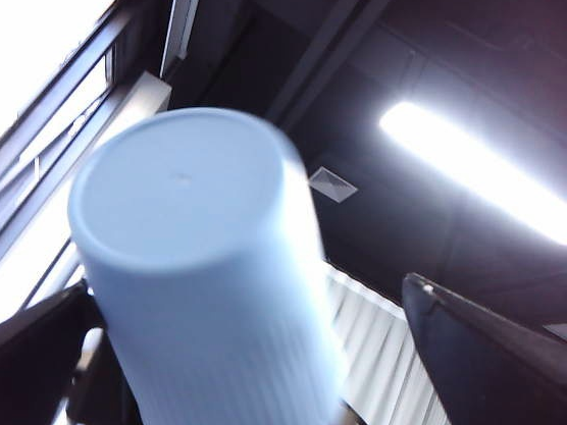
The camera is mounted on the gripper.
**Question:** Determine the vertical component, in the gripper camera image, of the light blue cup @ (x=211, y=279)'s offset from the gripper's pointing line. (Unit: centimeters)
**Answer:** I'd say 2.4 cm up.

